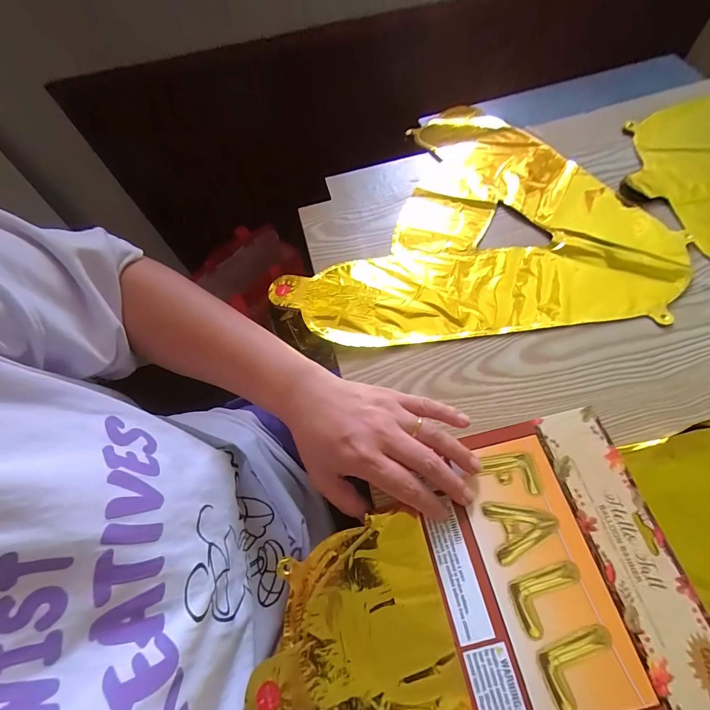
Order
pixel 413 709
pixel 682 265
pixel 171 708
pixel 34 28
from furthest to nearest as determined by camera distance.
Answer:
pixel 34 28, pixel 682 265, pixel 413 709, pixel 171 708

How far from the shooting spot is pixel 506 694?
0.683 ft

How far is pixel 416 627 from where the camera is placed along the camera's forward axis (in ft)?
0.741

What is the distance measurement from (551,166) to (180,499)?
0.523 meters

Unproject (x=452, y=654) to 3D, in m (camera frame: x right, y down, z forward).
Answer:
(0.063, 0.193, 0.219)

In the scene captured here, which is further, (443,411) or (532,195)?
(532,195)

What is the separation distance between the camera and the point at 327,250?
0.391 m

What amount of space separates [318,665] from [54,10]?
2.903 ft

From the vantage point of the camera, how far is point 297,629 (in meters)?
0.232

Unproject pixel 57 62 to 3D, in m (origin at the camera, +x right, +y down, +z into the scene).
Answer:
(-0.516, -0.507, 0.627)

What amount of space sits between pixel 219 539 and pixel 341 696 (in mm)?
123

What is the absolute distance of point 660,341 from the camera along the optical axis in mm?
313

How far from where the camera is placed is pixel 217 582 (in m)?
0.214

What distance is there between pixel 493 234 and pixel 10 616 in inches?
17.97

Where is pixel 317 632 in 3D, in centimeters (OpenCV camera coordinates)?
(-2.5, 18.7, 23.0)

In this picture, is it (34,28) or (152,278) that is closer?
(152,278)

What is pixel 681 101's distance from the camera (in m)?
0.458

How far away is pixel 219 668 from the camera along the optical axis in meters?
0.205

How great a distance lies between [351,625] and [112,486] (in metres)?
0.175

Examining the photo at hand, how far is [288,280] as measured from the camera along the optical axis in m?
0.366

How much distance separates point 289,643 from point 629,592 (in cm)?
23.0

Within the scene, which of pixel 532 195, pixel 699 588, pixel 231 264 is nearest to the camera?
pixel 699 588

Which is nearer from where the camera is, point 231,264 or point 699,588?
point 699,588
